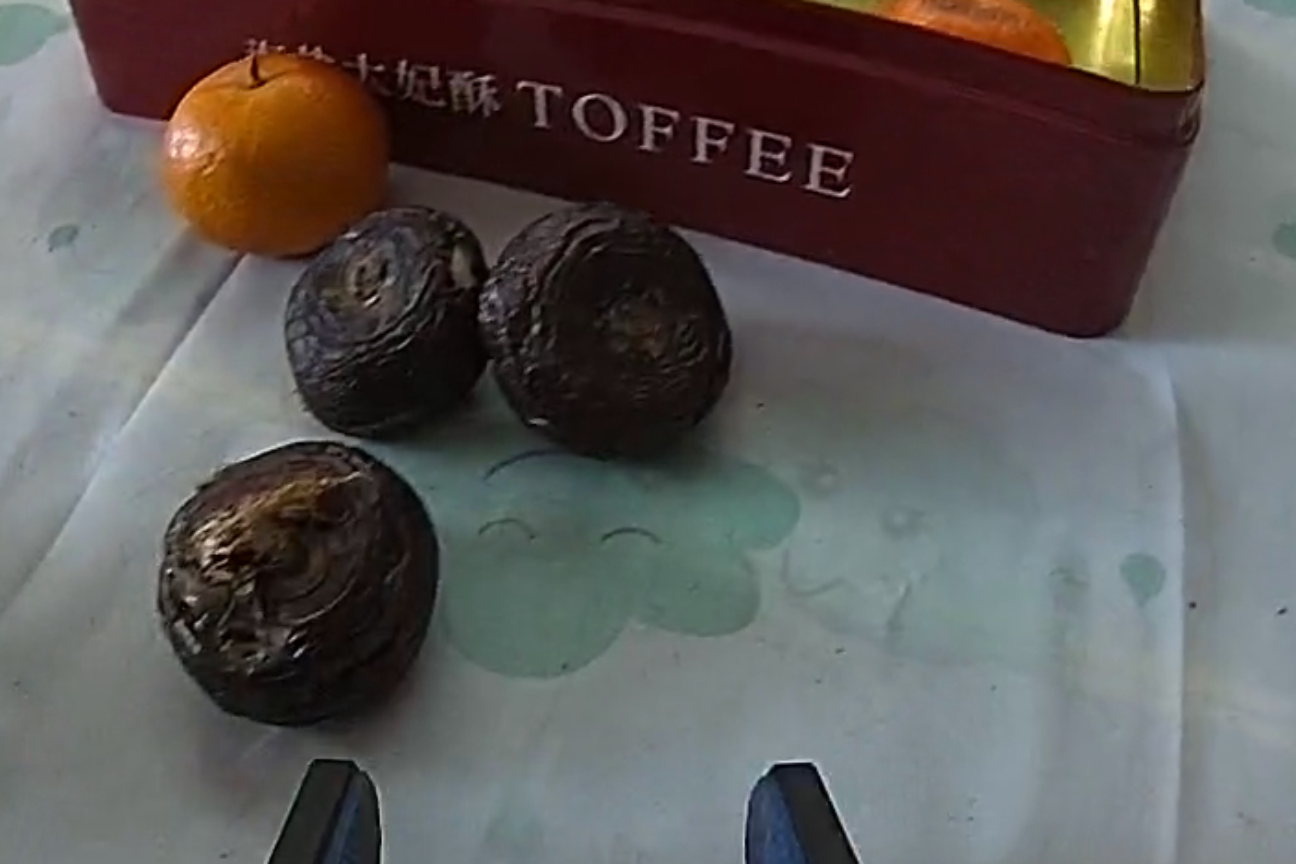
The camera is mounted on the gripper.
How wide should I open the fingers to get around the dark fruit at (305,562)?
3.6 cm.

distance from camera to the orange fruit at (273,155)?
18.4 cm.

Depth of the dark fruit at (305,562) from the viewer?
13.6 cm.

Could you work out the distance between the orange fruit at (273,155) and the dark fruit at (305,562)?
8.4 cm.

